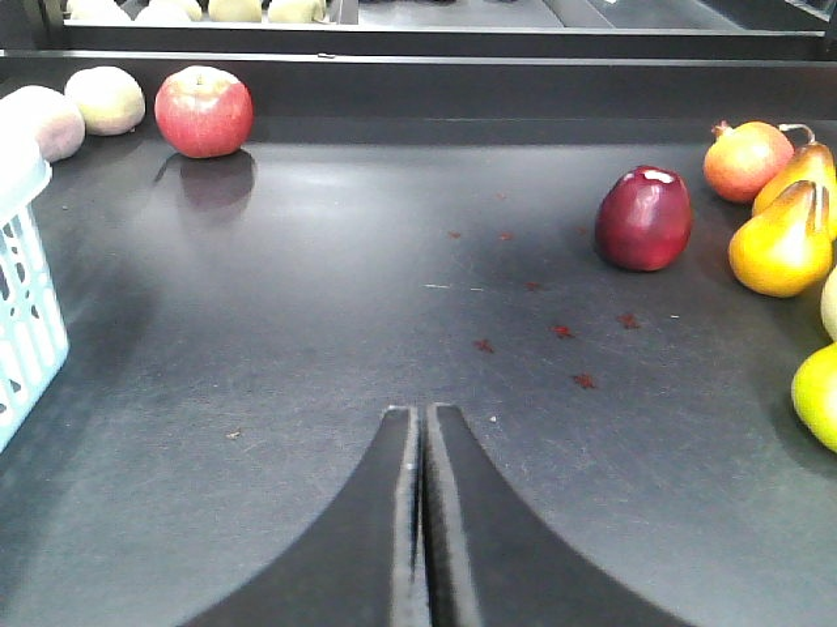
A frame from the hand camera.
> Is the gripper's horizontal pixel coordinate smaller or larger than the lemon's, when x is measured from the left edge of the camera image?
smaller
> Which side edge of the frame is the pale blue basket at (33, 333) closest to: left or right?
left
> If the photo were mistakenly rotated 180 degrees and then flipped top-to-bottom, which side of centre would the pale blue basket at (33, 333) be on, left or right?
right
